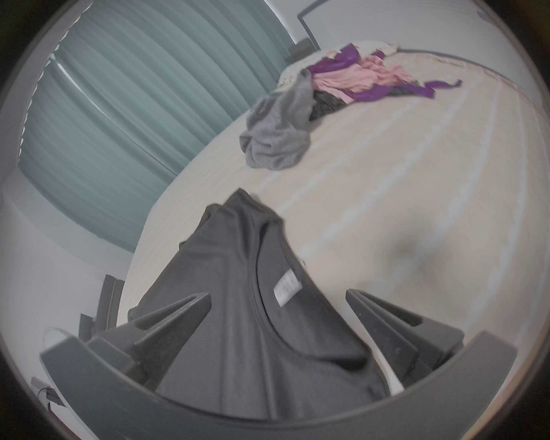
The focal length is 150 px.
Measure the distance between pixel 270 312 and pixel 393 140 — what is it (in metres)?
0.27

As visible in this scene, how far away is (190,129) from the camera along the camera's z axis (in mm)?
1102

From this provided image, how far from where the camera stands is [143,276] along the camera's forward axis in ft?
1.41

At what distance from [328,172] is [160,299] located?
1.423 feet

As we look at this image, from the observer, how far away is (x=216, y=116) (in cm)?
111.5

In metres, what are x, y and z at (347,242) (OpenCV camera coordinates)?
(0.073, 0.023, 0.140)

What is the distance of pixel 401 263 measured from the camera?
4.02 inches

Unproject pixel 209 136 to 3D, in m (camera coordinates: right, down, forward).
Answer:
(-0.611, -0.778, 1.211)

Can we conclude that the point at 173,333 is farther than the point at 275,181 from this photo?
No

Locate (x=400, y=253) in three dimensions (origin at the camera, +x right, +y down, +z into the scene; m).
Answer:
(0.112, 0.030, 0.106)

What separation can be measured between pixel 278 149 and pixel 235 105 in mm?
1326

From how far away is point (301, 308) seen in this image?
12.8 centimetres

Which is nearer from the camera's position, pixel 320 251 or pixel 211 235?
pixel 320 251

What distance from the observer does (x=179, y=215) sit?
469 millimetres

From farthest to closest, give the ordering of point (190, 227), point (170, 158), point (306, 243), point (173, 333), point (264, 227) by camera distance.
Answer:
point (170, 158), point (190, 227), point (264, 227), point (306, 243), point (173, 333)

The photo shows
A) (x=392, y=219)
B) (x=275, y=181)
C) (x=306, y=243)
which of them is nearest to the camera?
(x=392, y=219)

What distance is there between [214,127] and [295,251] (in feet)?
4.79

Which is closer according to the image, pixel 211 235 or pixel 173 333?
pixel 173 333

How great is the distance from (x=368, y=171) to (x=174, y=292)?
39.3 cm

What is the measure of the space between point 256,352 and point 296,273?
9.7 cm

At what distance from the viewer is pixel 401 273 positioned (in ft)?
0.32

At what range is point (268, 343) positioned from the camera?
0.12m

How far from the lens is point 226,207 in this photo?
0.829ft
